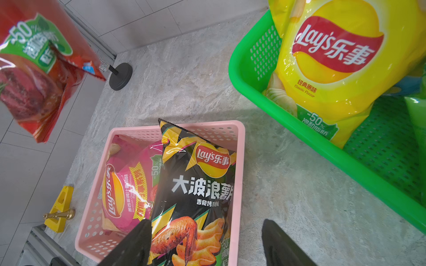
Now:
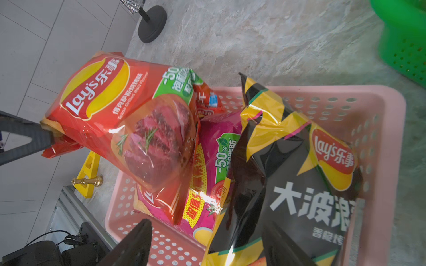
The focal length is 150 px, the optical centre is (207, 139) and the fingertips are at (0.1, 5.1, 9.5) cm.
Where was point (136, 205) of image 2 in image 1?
[104, 224]
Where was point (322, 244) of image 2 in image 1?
[201, 208]
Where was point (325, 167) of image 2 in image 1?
[203, 165]
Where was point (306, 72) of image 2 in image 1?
[222, 110]
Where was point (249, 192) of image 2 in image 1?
[162, 185]
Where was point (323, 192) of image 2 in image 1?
[199, 178]
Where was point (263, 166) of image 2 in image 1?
[168, 168]
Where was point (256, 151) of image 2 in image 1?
[165, 161]
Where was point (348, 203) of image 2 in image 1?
[220, 184]
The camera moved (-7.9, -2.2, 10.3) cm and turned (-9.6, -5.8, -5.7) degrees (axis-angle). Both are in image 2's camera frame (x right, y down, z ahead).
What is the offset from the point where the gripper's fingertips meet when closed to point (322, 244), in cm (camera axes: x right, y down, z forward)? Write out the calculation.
Same point in image 1: (201, 208)
Lens distortion: small
Without the rotation = (201, 208) rotated by (9.6, 5.8, 5.7) degrees = (211, 179)
Parallax in x = 211 - 322 = -111 px
Pixels from centre = 211 - 207 = 4 px
Depth = (focal length · move right - pixels from centre · move ahead) / parallax = (150 · (-7.9) - 4 · 10.3) / (-111) = (-1185 - 41.2) / (-111) = -1226.2 / (-111) = 11.0 cm
Right of the camera ≈ 8.5 cm
Down from the camera ≈ 7.2 cm
From the fingertips = (right, down, depth) - fingertips = (8.5, 7.2, 11.0) - (0.1, 5.1, 9.5) = (8.4, 2.1, 1.5) cm
Would the fingertips close on that exact spot? no
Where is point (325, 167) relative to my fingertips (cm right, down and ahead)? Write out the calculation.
Same point in image 1: (203, 165)
Lens distortion: small
Without the rotation = (203, 165) rotated by (9.6, 5.8, 5.7) degrees = (217, 140)
Parallax in x = 217 - 325 = -108 px
Pixels from centre = 217 - 207 = 10 px
Depth = (focal length · move right - pixels from centre · move ahead) / parallax = (150 · (-7.9) - 10 · 10.3) / (-108) = (-1185 - 103) / (-108) = -1288 / (-108) = 11.9 cm
Right of the camera = (x - centre x) · depth / focal length = (325 - 207) · 11.9 / 150 = 9.4 cm
Down from the camera = (y - centre y) · depth / focal length = (167 - 139) · 11.9 / 150 = 2.2 cm
From the fingertips = (right, down, depth) - fingertips = (9.4, 2.2, 11.9) - (0.1, 5.1, 9.5) = (9.3, -2.9, 2.4) cm
Would the fingertips close on that exact spot? no
